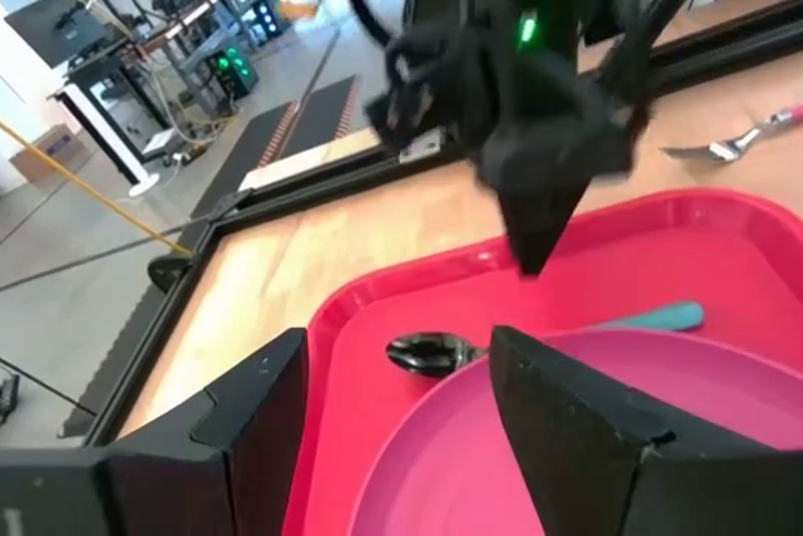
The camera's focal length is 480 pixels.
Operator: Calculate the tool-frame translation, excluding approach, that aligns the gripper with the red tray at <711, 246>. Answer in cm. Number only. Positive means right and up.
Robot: (23.3, -3.9)
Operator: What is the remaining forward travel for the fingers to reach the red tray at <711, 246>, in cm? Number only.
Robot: 21.8
